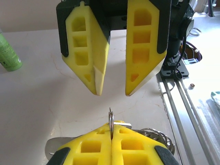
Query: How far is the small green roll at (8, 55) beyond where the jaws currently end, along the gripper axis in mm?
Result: 310 millimetres ahead.
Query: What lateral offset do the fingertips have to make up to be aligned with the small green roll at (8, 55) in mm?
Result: Around 297 millimetres to the left.
